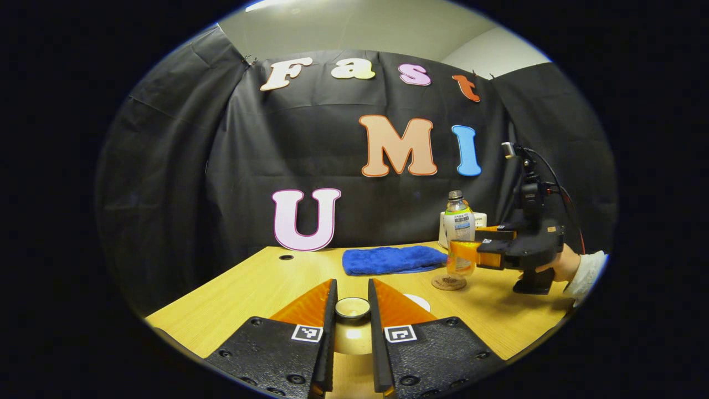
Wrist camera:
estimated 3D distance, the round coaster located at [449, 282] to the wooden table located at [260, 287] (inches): 17.6
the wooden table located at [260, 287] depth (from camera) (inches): 13.0
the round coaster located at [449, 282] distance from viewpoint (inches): 13.3
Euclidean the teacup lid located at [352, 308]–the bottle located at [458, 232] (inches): 9.2
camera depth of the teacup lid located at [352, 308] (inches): 3.7
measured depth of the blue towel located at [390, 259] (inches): 19.5
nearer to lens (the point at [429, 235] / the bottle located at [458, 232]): bottle located at [458, 232]
